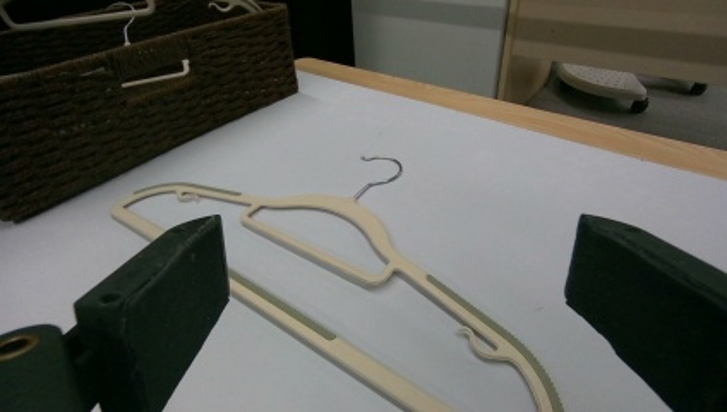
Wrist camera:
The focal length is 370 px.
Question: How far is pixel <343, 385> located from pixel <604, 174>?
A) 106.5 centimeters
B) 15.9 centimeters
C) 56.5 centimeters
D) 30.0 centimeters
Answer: D

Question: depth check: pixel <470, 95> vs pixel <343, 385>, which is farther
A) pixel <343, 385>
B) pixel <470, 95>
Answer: B

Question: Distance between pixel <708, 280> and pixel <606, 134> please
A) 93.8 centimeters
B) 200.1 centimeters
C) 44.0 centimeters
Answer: C

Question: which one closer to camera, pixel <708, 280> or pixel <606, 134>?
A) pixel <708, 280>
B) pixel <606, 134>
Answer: A

